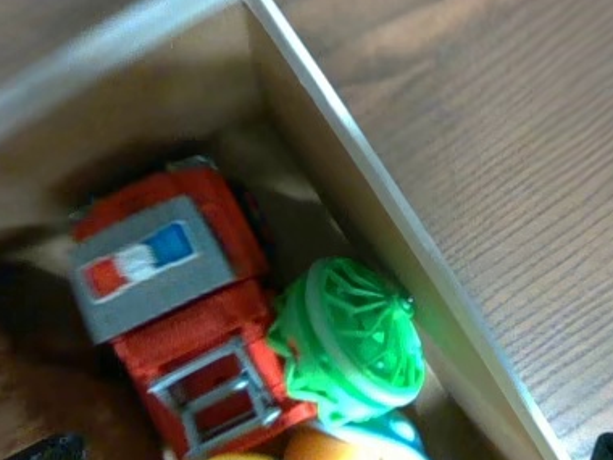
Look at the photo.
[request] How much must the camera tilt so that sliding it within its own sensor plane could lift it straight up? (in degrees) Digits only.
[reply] 84
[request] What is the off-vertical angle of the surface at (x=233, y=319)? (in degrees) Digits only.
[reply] 77
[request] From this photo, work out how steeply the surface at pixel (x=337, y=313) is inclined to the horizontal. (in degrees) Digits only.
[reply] 30
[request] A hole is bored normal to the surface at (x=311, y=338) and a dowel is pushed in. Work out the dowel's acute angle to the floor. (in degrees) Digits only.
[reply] 64
